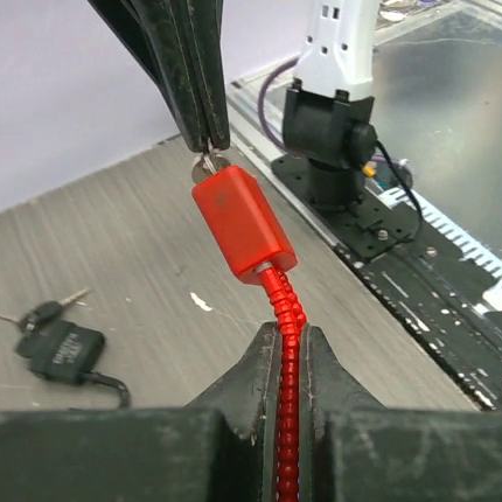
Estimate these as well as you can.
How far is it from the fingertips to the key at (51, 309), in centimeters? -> 40.7 cm.
